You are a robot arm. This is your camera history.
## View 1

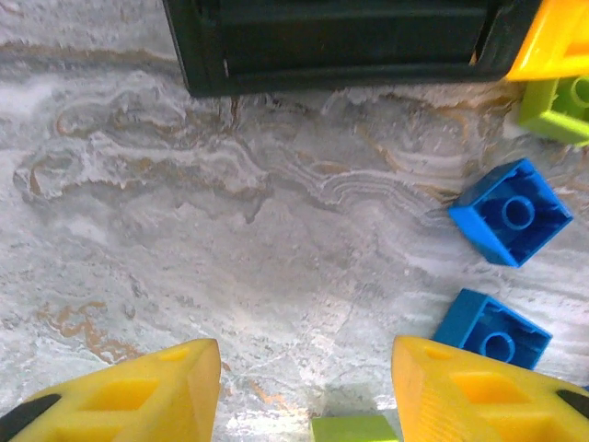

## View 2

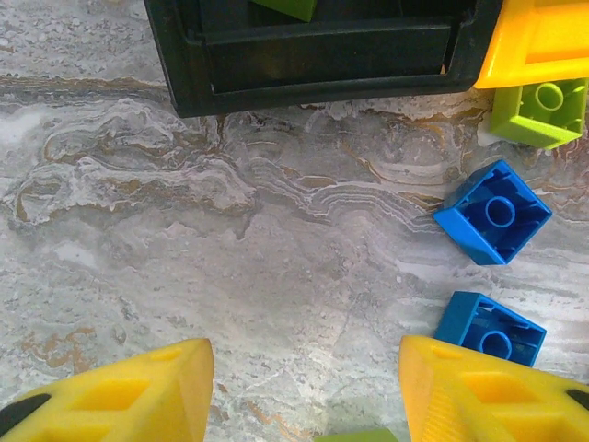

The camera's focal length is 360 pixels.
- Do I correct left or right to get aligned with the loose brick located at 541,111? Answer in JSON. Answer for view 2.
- {"value": "right"}
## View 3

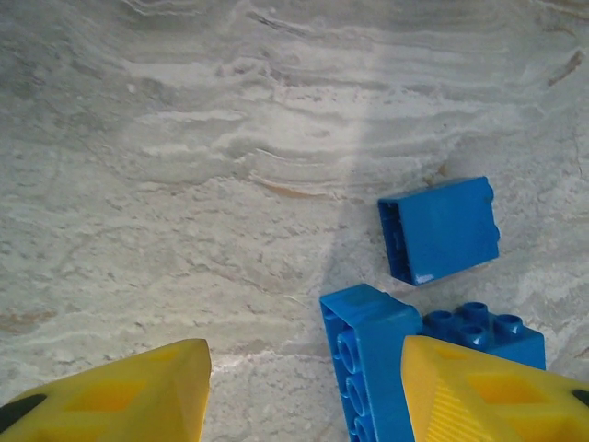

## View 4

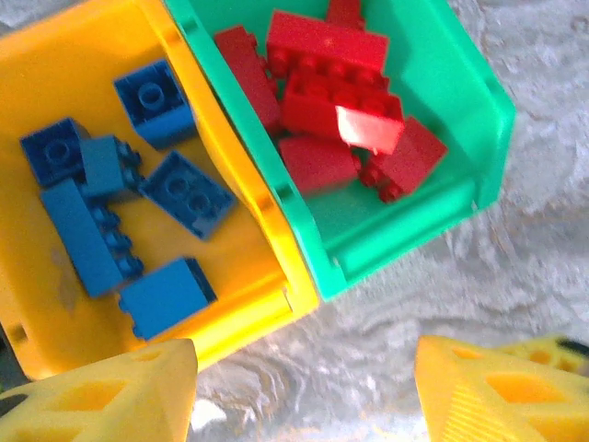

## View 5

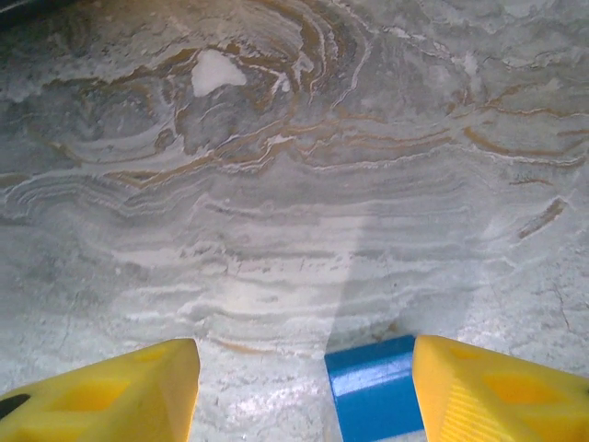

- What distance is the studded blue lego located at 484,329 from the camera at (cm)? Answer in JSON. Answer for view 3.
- {"value_cm": 12.5}
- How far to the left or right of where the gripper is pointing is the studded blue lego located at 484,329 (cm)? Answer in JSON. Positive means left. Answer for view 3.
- {"left_cm": -6.3}
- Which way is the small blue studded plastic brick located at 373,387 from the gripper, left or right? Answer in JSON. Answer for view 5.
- {"value": "right"}
